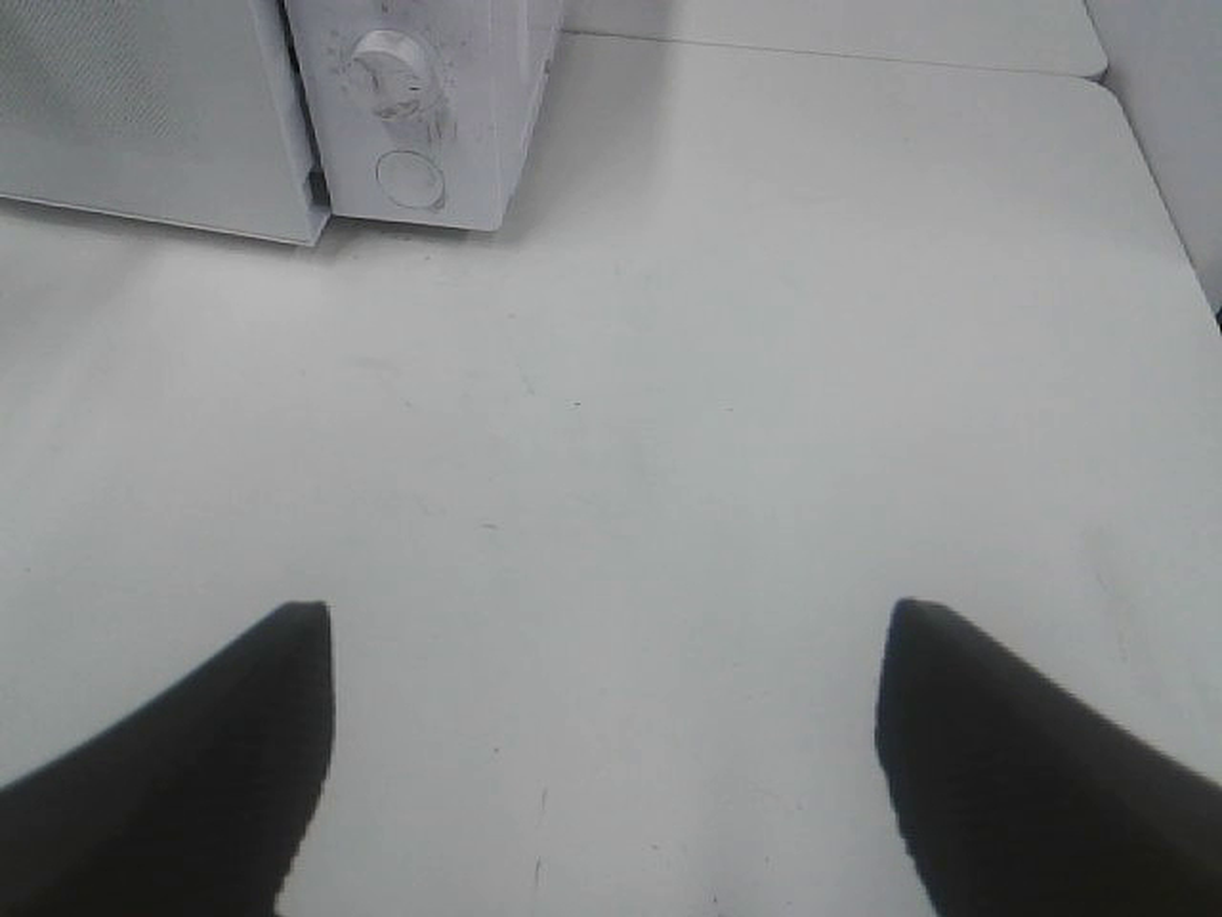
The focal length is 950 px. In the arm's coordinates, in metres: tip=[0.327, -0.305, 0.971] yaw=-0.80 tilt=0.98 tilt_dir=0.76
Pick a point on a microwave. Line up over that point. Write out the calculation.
Microwave: at (260, 119)
Where the gripper would land: below the picture
Error right in the picture ≈ -0.162 m
Error up in the picture ≈ 0.357 m
Picture right, in the arm's axes = (cos(yaw), sin(yaw)) = (cos(-0.80), sin(-0.80)) = (0.697, -0.717)
Picture up, in the arm's axes = (-sin(yaw), cos(yaw)) = (0.717, 0.697)
Move = error right × picture right + error up × picture up = -0.162 × (0.697, -0.717) + 0.357 × (0.717, 0.697) = (0.143, 0.365) m
Goal = tip + move = (0.327, -0.305) + (0.143, 0.365) = (0.470, 0.060) m
Length of the move = √(0.143² + 0.365²) = 0.392 m
Lined up to begin with (within 0.02 m)? 0.392 ≥ 0.02, so no
